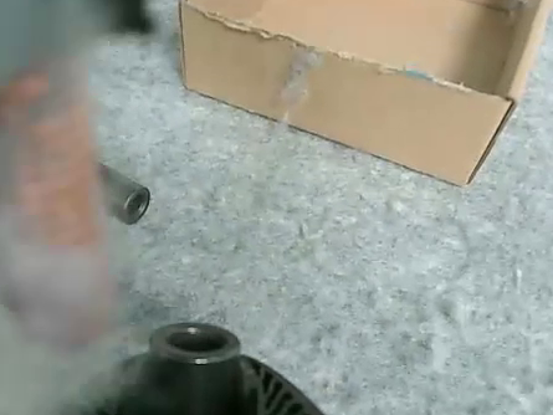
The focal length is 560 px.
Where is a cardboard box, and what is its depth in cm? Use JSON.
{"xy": [424, 50], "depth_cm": 30.9}
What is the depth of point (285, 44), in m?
0.237
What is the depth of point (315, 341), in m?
0.214
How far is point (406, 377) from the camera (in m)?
0.206
